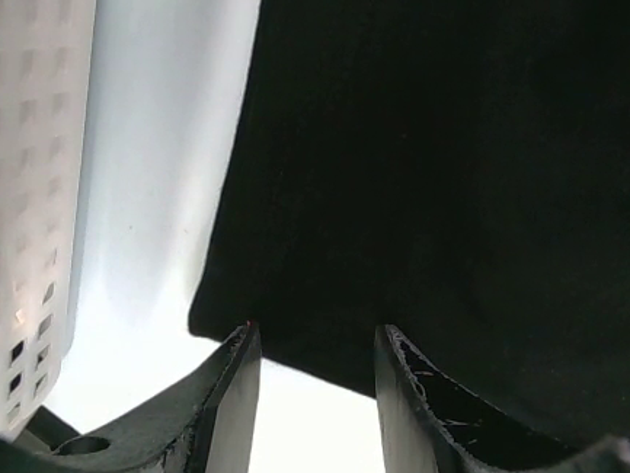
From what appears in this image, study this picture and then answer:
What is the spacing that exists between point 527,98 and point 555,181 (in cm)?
1.9

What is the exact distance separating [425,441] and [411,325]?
68 mm

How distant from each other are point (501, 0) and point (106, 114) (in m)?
0.105

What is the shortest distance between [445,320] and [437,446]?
0.071 meters

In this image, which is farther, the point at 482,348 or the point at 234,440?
the point at 482,348

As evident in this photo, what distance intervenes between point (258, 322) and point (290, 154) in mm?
48

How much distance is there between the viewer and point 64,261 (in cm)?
16.1

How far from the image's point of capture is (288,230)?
0.490ft

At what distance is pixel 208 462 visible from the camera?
8.2 cm

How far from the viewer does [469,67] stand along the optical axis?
0.126 meters

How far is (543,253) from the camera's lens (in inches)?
5.17

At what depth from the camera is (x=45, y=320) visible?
162 millimetres

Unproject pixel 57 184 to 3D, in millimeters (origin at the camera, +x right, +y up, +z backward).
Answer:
(-65, 13, -145)

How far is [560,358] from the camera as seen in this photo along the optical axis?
0.136 metres

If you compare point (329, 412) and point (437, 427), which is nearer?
point (437, 427)

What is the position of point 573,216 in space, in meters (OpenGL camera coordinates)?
(0.058, 0.004, -0.127)

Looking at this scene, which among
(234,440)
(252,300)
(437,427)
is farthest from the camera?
(252,300)

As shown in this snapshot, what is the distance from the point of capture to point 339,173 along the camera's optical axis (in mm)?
141

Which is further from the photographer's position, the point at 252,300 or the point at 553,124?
the point at 252,300

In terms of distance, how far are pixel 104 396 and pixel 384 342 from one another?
0.353 feet

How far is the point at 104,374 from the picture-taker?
7.32 inches

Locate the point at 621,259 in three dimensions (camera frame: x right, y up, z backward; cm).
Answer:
(6.9, -0.5, -12.6)

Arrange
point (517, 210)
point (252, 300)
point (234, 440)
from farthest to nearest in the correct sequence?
point (252, 300), point (517, 210), point (234, 440)
